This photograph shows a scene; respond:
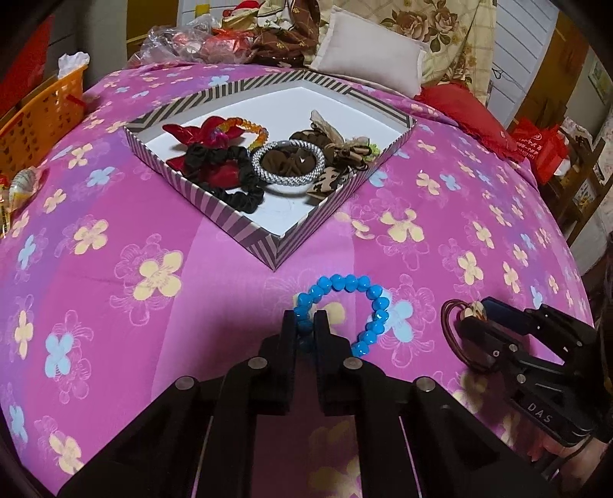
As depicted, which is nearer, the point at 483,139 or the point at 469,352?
the point at 469,352

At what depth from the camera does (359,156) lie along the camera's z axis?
0.16 meters

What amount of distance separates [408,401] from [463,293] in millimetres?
152

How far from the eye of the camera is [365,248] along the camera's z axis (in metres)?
0.18

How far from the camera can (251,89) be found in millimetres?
277

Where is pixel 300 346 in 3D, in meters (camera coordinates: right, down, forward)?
(-0.004, 0.050, 0.127)

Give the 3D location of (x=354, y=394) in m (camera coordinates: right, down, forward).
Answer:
(0.016, 0.046, 0.068)

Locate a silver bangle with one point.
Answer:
(287, 163)

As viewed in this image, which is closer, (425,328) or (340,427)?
(340,427)

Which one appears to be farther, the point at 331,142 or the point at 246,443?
the point at 331,142

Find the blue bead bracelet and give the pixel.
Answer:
(346,306)

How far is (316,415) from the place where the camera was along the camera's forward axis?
108mm

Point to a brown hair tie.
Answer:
(452, 329)

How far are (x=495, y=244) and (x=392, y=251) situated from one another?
0.17 meters

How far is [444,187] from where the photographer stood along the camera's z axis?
262 mm

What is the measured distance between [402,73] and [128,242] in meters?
0.91

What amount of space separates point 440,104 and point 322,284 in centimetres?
76.1

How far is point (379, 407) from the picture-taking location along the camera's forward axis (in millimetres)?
56

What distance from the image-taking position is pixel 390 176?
0.24 metres

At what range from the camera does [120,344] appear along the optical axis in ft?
0.34

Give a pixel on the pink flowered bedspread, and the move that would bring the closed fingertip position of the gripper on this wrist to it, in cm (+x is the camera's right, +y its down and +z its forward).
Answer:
(133, 306), offset (-11.0, -0.3, -1.2)
